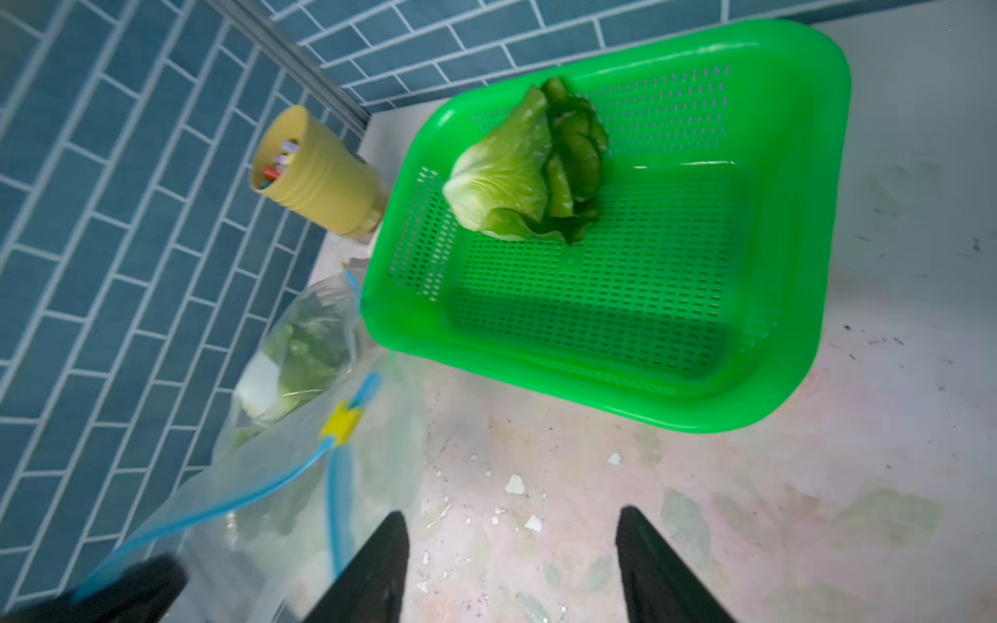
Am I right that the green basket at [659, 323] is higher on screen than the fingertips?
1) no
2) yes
2

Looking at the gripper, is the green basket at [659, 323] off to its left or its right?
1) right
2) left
1

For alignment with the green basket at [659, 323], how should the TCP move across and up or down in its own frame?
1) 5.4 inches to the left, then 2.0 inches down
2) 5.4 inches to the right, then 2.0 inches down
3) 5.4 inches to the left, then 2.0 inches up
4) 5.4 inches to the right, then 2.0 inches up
2

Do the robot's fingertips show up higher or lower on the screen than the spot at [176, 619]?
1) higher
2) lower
1

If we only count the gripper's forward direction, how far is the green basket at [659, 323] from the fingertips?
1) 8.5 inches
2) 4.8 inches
1

